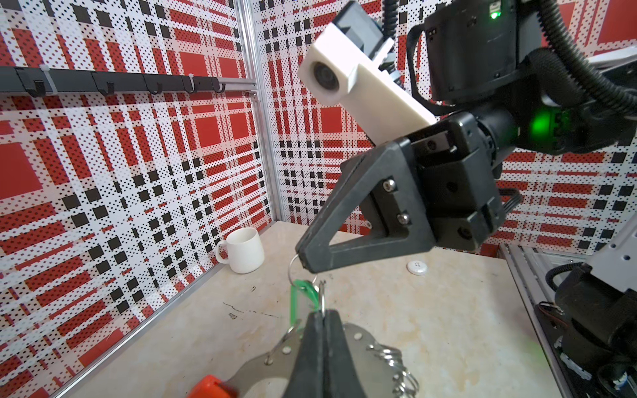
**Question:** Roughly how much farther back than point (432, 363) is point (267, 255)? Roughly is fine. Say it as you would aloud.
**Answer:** Thirty centimetres.

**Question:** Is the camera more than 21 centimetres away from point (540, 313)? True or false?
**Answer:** True.

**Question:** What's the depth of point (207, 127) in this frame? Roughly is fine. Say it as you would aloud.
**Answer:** Sixty-two centimetres.

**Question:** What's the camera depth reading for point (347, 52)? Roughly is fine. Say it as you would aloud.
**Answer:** Thirteen centimetres.

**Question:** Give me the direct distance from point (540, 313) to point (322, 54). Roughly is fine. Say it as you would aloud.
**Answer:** Fifty-seven centimetres.

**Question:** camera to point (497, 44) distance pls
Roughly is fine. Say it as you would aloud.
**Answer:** Fifteen centimetres.

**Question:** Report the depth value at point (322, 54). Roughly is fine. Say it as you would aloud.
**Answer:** Twelve centimetres.

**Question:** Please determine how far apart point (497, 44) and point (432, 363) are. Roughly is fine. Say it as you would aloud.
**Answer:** Forty-two centimetres.

